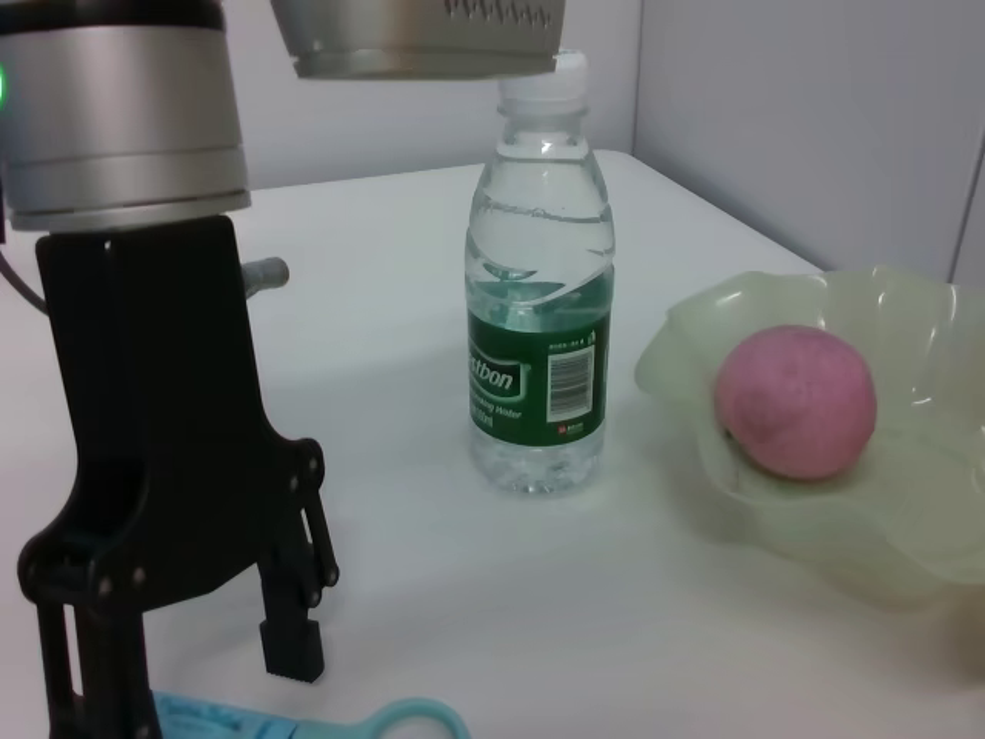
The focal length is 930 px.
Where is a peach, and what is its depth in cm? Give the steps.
Pixel: (796, 397)
Opposite edges: (794, 325), (794, 479)
Size in the image = 479 - 325 = 154 px
Physical size ≈ 6.5 cm
Depth = focal length × physical size / size in the image = 930 × 6.5 / 154 = 39.3 cm
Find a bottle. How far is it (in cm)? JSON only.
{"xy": [539, 362], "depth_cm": 36.1}
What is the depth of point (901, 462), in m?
0.416
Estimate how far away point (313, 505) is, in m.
0.287
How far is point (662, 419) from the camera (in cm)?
45.1
